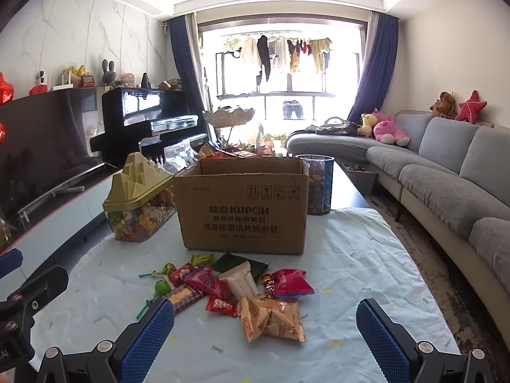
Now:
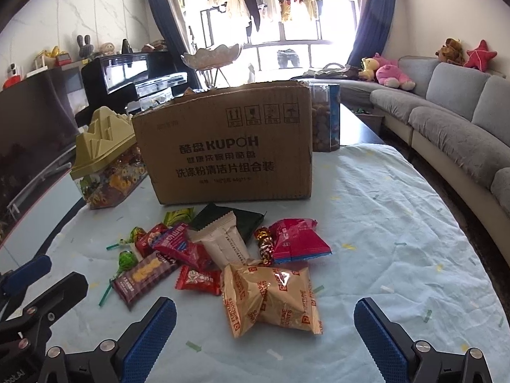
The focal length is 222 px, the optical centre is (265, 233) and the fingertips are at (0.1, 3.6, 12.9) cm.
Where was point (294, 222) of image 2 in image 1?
[290, 271]
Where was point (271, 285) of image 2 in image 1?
[274, 309]
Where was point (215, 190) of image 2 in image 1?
[232, 243]
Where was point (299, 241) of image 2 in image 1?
[292, 284]
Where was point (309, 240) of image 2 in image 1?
[300, 284]
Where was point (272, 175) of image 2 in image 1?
[276, 236]
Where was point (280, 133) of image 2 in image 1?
[284, 207]
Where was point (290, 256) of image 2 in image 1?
[286, 294]
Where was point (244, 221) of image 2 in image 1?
[254, 268]
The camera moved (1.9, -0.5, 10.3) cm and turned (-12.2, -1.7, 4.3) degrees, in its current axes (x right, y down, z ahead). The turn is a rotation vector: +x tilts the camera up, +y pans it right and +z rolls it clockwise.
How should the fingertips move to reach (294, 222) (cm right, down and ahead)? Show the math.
In image 1: (290, 271)
Lens distortion: small
Without the rotation = (290, 271) rotated by (12.2, 1.7, -4.3) degrees = (297, 221)
Shift in x = 297 - 294 = 3 px, too small to triangulate
Depth ≈ 21.8 cm
Right of the camera = (x - centre x) · depth / focal length = (294 - 265) · 21.8 / 222 = 2.8 cm
Down from the camera = (y - centre y) · depth / focal length = (222 - 233) · 21.8 / 222 = -1.1 cm
From the fingertips = (right, down, depth) - fingertips = (2.8, -1.1, 21.8) - (0.1, 3.6, 12.9) = (2.7, -4.7, 8.9) cm
Between the fingers? no
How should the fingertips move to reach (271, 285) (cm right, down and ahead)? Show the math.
In image 1: (274, 309)
Lens distortion: too large to triangulate
Depth ≈ 16.0 cm
Right of the camera ≈ 0.4 cm
Down from the camera ≈ 3.9 cm
From the fingertips = (right, down, depth) - fingertips = (0.4, 3.9, 16.0) - (0.1, 3.6, 12.9) = (0.3, 0.3, 3.1) cm
Between the fingers? no
